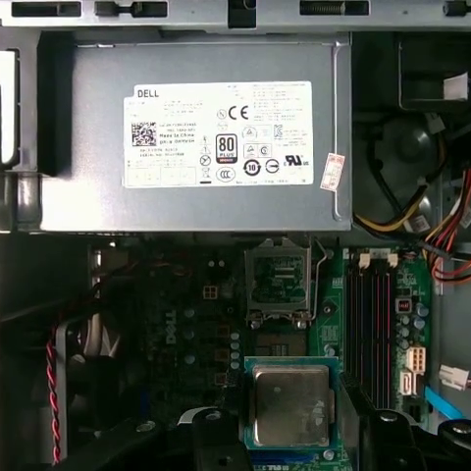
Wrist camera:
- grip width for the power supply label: 4.2 cm
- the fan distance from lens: 19.7 cm
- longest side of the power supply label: 7.7 cm
